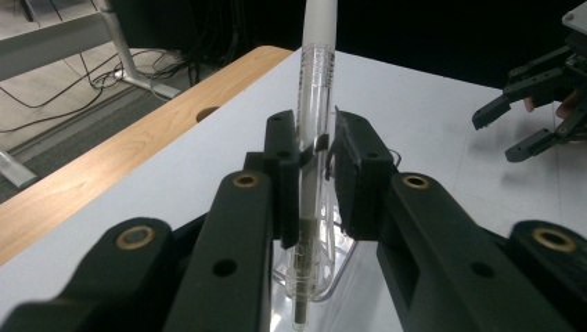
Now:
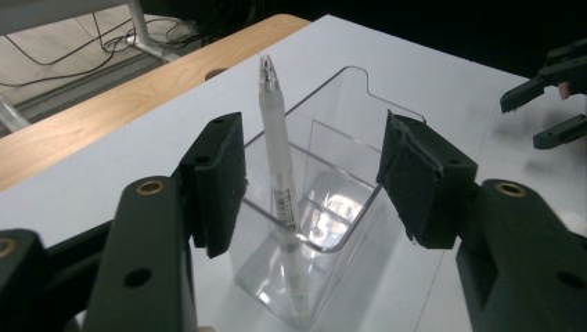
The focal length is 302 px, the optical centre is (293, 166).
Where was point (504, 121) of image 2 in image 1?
[479, 135]
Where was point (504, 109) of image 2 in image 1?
[477, 127]
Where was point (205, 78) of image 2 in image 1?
[197, 119]
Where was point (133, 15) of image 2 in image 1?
[119, 51]
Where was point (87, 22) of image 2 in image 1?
[75, 61]
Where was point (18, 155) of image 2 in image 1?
[26, 215]
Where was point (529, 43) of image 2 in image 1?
[501, 47]
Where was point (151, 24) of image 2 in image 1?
[137, 56]
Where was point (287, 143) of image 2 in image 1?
hidden
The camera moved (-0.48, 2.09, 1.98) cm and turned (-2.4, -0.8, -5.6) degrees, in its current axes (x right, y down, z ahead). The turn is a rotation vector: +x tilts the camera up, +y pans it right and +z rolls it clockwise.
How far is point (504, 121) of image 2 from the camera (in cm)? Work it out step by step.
Match in image 1: (479, 135)
Lens distortion: small
Without the rotation = (479, 135) rotated by (2.4, 0.8, 5.6) degrees = (488, 141)
Disparity in y = 141 - 121 = 20 px
Pixels from centre = 141 - 166 = -25 px
Depth = (focal length * move down - pixels from centre * move ahead) / disparity = (302 * 2.09 - (-25) * 1.98) / 20 = (631.18 - (-49.5)) / 20 = 680.68 / 20 = 34.0 cm
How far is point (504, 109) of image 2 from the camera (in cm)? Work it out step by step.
Match in image 1: (477, 127)
Lens distortion: small
Without the rotation = (477, 127) rotated by (2.4, 0.8, 5.6) degrees = (487, 132)
Disparity in y = 132 - 109 = 23 px
Pixels from centre = 132 - 166 = -34 px
Depth = (focal length * move down - pixels from centre * move ahead) / disparity = (302 * 2.09 - (-34) * 1.98) / 23 = (631.18 - (-67.32)) / 23 = 698.5 / 23 = 30.4 cm
